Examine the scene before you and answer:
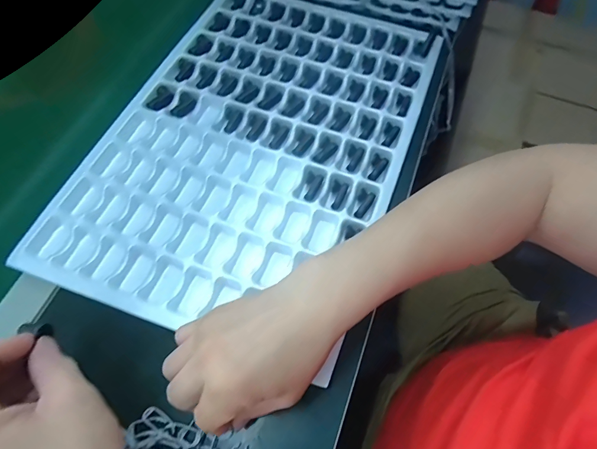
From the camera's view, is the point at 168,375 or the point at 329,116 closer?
the point at 168,375

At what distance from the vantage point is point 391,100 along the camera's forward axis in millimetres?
455

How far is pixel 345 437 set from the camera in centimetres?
51.1

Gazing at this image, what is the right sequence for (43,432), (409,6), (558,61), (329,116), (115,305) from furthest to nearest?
(558,61)
(409,6)
(329,116)
(115,305)
(43,432)

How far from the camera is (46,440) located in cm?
21.1

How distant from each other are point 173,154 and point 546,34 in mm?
1296

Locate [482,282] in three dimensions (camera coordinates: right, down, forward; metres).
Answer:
(0.286, 0.091, 0.533)

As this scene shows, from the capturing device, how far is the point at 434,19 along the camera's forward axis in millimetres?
506

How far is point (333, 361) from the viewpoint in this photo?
0.306 meters

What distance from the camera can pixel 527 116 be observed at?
1.113m

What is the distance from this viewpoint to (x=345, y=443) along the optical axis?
1.654 feet

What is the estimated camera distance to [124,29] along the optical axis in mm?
959

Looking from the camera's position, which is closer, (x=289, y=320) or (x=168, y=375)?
(x=289, y=320)

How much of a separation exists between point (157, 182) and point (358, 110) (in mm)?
248

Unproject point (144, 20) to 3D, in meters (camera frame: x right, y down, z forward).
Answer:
(-0.379, -0.504, 0.960)

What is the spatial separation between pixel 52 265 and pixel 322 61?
1.283ft

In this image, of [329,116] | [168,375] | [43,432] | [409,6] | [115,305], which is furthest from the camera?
[409,6]

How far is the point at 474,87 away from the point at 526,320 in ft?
2.901

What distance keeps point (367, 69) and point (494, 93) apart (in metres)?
0.832

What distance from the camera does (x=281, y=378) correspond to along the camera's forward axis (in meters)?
0.241

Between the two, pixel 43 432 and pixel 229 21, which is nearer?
pixel 43 432

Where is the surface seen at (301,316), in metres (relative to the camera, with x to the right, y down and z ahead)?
(0.002, 0.064, 0.246)

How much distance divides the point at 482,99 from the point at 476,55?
0.429 feet
